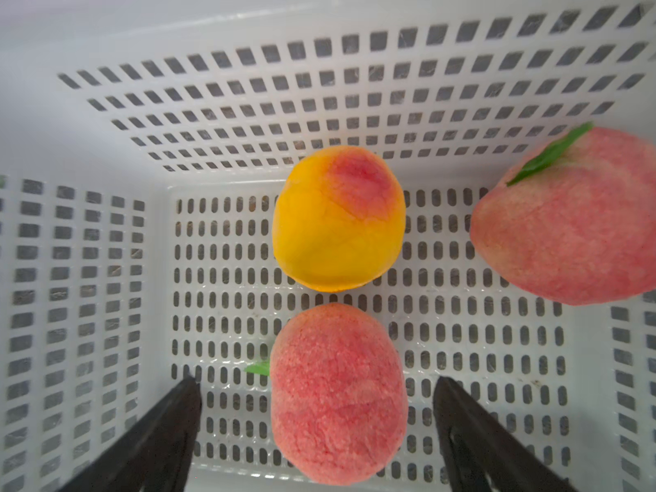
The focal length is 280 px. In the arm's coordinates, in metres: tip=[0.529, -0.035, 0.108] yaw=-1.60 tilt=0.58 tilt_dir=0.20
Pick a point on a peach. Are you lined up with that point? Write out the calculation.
Peach: pixel (338, 393)
Going straight down, the gripper lands at: (323, 372)
Offset right in the picture ~ 0.006 m
Offset up in the picture ~ -0.008 m
Picture right, in the arm's axes = (cos(yaw), sin(yaw)) = (cos(-1.60), sin(-1.60)) = (-0.029, -1.000)
Picture up, in the arm's axes = (-sin(yaw), cos(yaw)) = (1.000, -0.029)
Move = offset right * picture right + offset up * picture up = 0.006 * (-0.029, -1.000) + (-0.008) * (1.000, -0.029) = (-0.008, -0.006) m
New position = tip + move = (0.529, -0.035) + (-0.008, -0.006) = (0.521, -0.041) m
Distance to move = sqrt((-0.008)**2 + (-0.006)**2) = 0.010 m
Lined up (within 0.02 m)? 0.010 < 0.02, so yes
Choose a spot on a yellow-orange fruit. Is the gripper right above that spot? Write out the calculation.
Yellow-orange fruit: pixel (338, 219)
Going straight down, the gripper lands at: (323, 372)
Offset right in the picture ~ 0.006 m
Offset up in the picture ~ 0.060 m
Picture right, in the arm's axes = (cos(yaw), sin(yaw)) = (cos(-1.60), sin(-1.60)) = (-0.029, -1.000)
Picture up, in the arm's axes = (-sin(yaw), cos(yaw)) = (1.000, -0.029)
Move = offset right * picture right + offset up * picture up = 0.006 * (-0.029, -1.000) + 0.060 * (1.000, -0.029) = (0.060, -0.008) m
New position = tip + move = (0.529, -0.035) + (0.060, -0.008) = (0.589, -0.043) m
Distance to move = sqrt(0.060**2 + (-0.008)**2) = 0.061 m
Lined up (within 0.02 m)? 0.061 >= 0.02, so no
